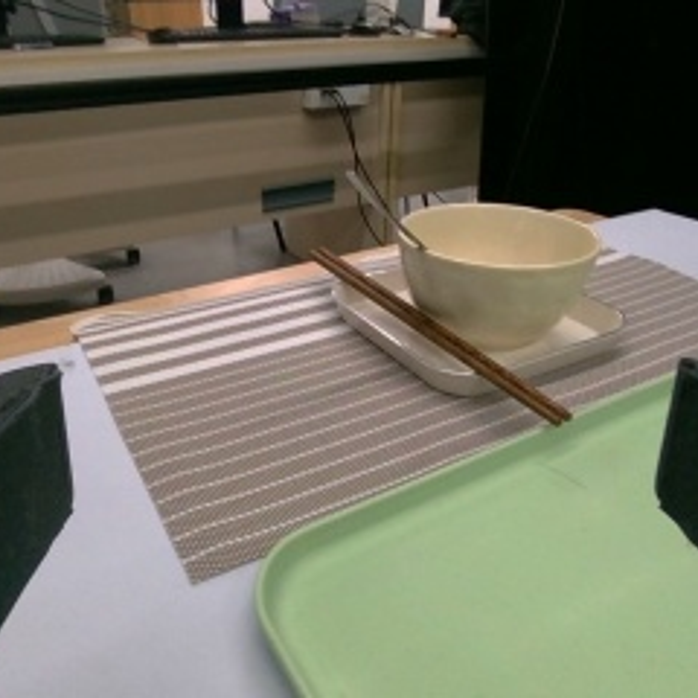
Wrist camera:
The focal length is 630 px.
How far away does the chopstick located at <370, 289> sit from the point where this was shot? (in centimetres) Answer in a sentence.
Seen from the camera, the chopstick located at <370, 289> lies at a depth of 42.0 centimetres.

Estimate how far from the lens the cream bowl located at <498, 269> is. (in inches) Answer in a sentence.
From the lens, the cream bowl located at <498, 269> is about 13.2 inches away.

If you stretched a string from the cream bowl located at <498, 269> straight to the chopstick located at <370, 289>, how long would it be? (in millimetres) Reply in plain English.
Straight-line distance, the cream bowl located at <498, 269> to the chopstick located at <370, 289>: 103 millimetres.

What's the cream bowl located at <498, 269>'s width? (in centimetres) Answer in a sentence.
Width-wise, the cream bowl located at <498, 269> comes in at 10.0 centimetres.

